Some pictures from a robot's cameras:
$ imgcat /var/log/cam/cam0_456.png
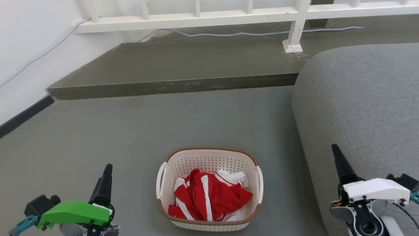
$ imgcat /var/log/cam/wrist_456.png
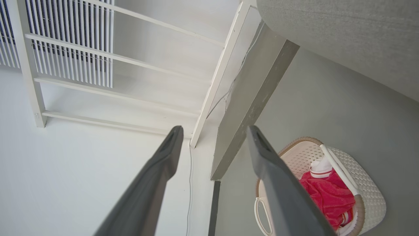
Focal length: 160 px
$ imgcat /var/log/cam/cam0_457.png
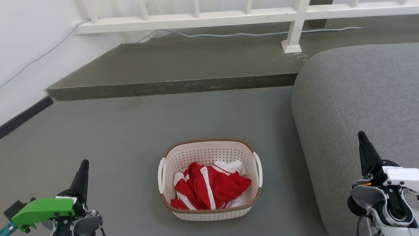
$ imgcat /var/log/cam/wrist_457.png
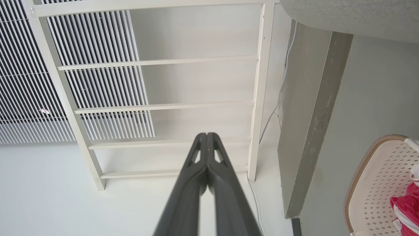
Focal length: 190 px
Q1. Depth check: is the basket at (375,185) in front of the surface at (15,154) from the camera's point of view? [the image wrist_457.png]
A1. yes

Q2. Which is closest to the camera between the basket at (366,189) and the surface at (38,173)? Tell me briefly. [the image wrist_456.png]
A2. The basket at (366,189) is closer.

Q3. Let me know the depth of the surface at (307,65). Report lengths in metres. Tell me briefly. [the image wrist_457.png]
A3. Roughly 0.76 metres from the viewpoint.

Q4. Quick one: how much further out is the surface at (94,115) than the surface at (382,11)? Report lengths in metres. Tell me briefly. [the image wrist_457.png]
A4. Just about 0.69 metres.

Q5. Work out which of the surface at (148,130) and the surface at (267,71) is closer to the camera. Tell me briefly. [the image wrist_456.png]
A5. It's the surface at (267,71).

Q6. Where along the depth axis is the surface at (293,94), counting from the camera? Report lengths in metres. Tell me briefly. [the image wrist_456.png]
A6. It's about 0.64 metres away.

